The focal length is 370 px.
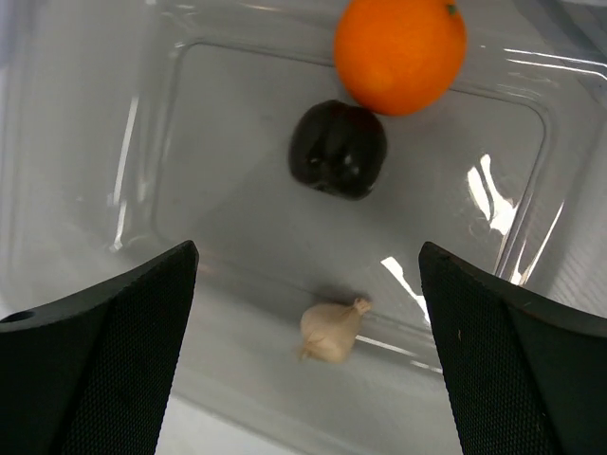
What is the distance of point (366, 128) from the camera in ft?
0.750

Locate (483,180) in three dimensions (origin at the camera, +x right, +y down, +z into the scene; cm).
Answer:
(12.2, -3.4, 25.7)

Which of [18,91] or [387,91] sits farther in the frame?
[18,91]

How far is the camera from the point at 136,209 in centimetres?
34.4

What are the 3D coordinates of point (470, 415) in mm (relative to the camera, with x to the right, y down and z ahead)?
(47, 53, 105)

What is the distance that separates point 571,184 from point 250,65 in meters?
0.247

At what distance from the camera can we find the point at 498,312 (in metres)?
0.091

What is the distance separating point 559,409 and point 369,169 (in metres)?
0.178

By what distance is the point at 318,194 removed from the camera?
293 mm

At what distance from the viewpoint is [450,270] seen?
123mm

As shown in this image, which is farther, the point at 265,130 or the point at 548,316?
the point at 265,130

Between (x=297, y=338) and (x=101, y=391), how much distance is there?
236 millimetres

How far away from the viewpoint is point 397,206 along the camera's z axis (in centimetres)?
27.6

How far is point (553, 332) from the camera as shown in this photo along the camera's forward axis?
0.072m

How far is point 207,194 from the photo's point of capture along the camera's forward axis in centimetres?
32.2

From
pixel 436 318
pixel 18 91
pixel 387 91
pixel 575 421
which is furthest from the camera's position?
pixel 18 91

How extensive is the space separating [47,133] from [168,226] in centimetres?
16.6
